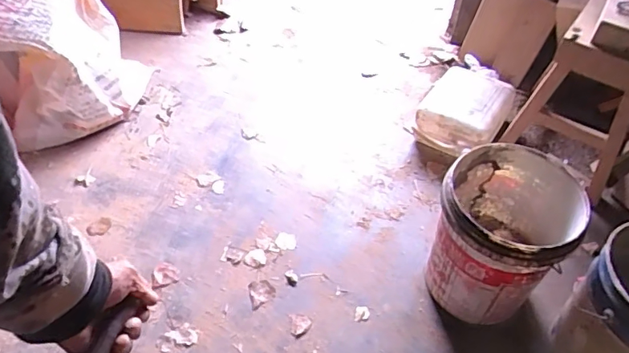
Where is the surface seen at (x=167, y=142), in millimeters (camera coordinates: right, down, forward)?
(-518, -120, 1802)

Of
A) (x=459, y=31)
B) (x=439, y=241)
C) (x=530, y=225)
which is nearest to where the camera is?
(x=439, y=241)

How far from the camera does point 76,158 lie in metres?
1.70

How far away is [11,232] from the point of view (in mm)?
349

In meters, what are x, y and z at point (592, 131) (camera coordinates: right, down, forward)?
(0.827, -0.132, 1.524)

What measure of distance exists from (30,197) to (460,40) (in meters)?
2.15

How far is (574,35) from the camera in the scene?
52.63 inches

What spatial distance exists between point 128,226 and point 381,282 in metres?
0.76

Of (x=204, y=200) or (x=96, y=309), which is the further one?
(x=204, y=200)

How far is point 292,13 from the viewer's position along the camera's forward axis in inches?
100.16

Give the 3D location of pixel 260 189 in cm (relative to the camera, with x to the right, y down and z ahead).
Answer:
(-17.0, 4.2, 160.9)

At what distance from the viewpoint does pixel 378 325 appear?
1.32m

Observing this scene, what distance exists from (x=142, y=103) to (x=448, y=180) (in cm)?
123.6

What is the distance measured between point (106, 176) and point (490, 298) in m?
1.20

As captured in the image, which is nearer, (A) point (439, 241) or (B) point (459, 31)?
(A) point (439, 241)

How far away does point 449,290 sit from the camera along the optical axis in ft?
4.24

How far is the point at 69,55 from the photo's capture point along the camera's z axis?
1706mm

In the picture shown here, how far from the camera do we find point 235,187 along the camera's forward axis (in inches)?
63.59

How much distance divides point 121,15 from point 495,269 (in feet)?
6.77

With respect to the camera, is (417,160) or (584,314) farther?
(417,160)

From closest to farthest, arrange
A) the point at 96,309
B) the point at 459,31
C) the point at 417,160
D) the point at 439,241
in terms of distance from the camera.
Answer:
the point at 96,309 < the point at 439,241 < the point at 417,160 < the point at 459,31

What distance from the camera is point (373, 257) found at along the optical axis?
4.759 feet

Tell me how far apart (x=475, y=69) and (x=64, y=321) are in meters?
1.83
